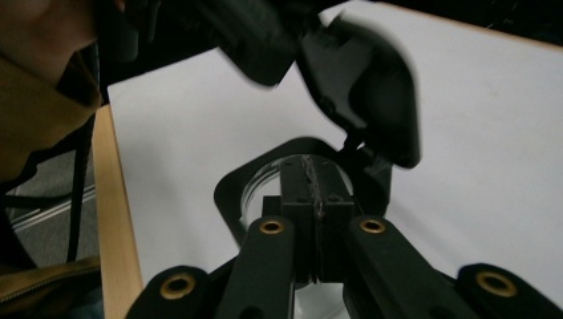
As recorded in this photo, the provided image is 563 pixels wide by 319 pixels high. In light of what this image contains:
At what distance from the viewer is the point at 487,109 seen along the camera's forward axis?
290mm

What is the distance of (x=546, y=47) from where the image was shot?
0.356 m

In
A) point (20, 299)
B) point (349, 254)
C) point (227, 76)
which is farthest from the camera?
point (227, 76)

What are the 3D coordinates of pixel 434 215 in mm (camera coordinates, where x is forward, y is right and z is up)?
(217, 116, -43)

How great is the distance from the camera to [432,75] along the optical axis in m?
0.347

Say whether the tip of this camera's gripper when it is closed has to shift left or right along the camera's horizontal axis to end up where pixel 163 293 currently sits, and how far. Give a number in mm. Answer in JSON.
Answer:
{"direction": "left", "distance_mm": 30}

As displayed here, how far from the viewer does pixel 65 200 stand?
1207 mm

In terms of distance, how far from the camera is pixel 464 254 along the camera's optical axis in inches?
7.62

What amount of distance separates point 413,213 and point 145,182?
24.6 cm

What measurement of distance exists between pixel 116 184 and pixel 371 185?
0.857 feet

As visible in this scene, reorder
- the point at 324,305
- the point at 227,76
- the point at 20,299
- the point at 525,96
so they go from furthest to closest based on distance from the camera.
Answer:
the point at 227,76
the point at 525,96
the point at 20,299
the point at 324,305

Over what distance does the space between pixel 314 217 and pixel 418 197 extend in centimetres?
18.7

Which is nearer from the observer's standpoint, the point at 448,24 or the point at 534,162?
the point at 534,162

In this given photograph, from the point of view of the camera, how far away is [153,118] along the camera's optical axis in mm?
363

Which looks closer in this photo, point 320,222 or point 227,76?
point 320,222

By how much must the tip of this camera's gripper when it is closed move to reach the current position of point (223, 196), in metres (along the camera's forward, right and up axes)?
(0.039, -0.039, -0.013)

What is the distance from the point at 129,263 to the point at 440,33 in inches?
18.96

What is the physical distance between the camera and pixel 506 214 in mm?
209

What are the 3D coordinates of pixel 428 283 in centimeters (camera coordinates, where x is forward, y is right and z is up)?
(4.9, 2.5, -2.1)

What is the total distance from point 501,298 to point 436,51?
0.415m

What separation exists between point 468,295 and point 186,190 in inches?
9.94

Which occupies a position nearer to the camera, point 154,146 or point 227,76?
point 154,146

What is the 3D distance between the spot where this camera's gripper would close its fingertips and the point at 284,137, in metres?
0.197

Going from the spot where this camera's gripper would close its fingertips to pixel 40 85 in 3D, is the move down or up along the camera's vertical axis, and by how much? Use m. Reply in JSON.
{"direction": "up", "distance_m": 0.055}

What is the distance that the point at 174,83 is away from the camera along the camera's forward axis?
423 mm

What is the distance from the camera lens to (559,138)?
251 millimetres

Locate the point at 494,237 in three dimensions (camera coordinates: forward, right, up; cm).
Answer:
(19.9, 14.8, -5.4)
